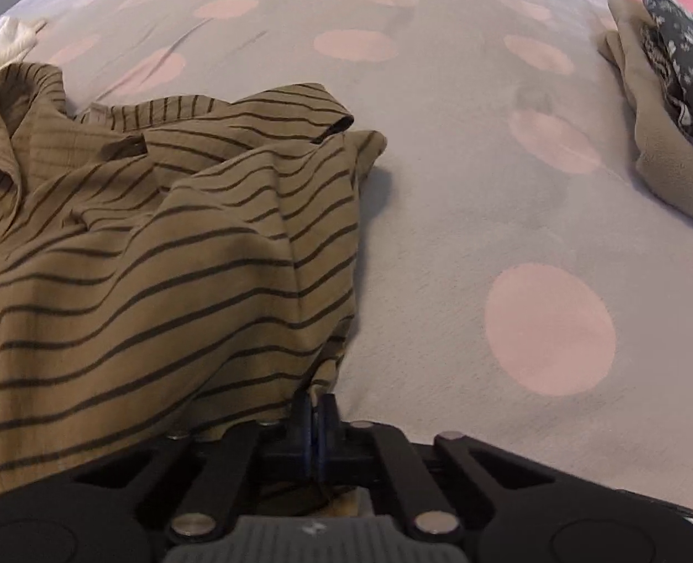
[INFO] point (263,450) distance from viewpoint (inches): 3
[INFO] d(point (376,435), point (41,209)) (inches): 9
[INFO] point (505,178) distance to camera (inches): 9
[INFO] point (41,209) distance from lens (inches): 7
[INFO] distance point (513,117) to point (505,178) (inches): 3
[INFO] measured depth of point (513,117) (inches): 10
